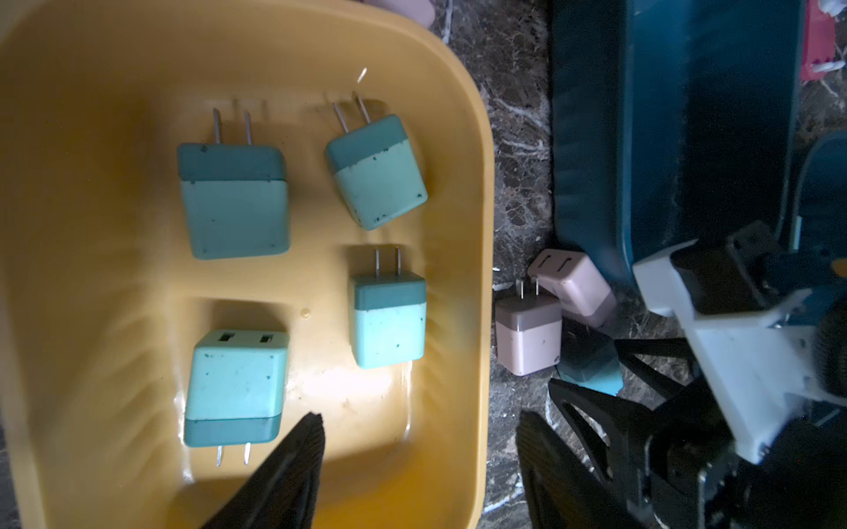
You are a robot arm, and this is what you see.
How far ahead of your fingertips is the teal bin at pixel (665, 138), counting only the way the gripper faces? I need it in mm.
Along the gripper's pointing direction, the teal bin at pixel (665, 138) lies ahead of the fingertips by 212 millimeters.
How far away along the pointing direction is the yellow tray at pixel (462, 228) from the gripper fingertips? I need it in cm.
To be level with the yellow tray at pixel (462, 228), the gripper must still advance 7.7 centimeters.
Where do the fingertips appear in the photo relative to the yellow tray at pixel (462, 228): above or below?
In the photo, the fingertips are below the yellow tray at pixel (462, 228).
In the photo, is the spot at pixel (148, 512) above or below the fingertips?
In the photo, the spot at pixel (148, 512) is below the fingertips.
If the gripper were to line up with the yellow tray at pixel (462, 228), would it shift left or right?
To grasp the yellow tray at pixel (462, 228), the jaws have to slide right.
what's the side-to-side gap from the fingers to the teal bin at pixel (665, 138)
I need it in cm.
The left-right offset of the teal bin at pixel (665, 138) with respect to the end effector is 21.5 centimeters right.
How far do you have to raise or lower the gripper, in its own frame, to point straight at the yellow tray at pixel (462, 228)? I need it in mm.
The TCP, moving up or down in the end effector's frame to center on the yellow tray at pixel (462, 228), needs to go 33 millimeters up.
